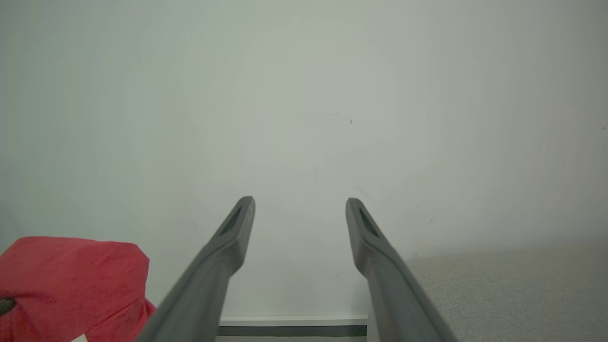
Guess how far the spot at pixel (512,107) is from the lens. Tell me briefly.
Approximately 462 mm.
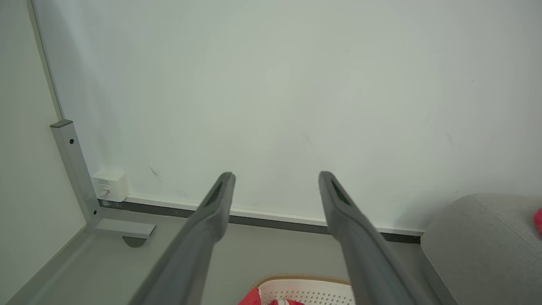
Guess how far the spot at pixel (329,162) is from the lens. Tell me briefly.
Approximately 650 mm.
